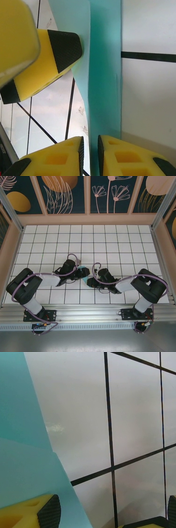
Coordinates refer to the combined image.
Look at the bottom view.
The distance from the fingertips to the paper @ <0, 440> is 66 mm.
